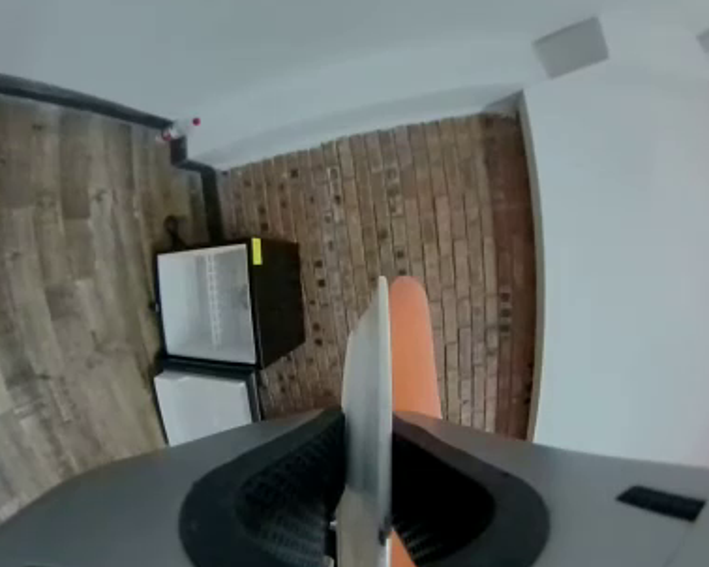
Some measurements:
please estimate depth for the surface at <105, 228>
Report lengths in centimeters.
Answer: I'd estimate 76.7 centimeters.
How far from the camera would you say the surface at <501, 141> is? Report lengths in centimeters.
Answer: The depth is 94.1 centimeters.
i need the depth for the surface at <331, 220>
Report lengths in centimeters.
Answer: Roughly 114.8 centimeters.
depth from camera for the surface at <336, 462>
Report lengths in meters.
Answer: Roughly 0.096 meters.
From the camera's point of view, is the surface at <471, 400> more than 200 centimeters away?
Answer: Nope.
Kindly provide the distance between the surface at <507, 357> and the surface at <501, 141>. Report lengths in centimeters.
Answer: Straight line: 87.9 centimeters.
